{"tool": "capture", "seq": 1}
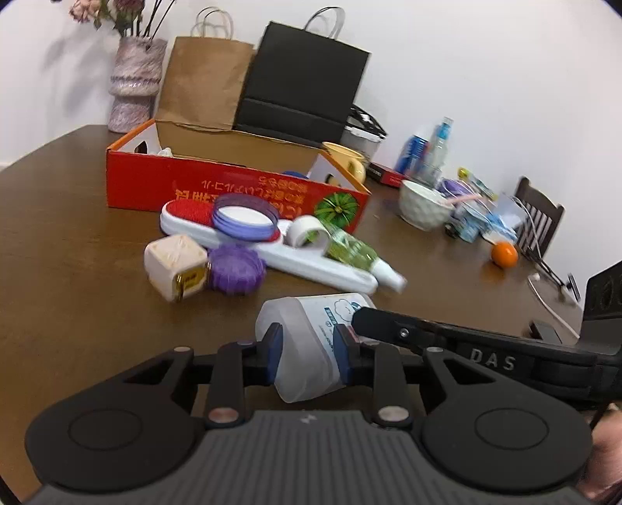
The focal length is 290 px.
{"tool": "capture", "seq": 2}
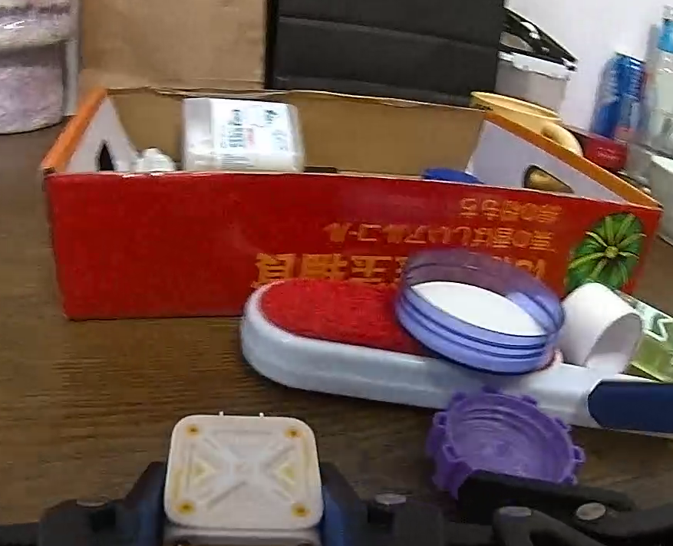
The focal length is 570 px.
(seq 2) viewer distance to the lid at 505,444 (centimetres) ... 18
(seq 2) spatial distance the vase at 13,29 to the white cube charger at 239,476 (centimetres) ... 55
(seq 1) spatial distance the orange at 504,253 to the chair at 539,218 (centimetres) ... 79
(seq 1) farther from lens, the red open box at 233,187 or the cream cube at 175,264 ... red open box
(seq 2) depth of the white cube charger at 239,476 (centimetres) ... 13
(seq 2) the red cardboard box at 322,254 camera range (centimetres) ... 26
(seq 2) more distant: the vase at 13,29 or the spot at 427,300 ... vase at 13,29
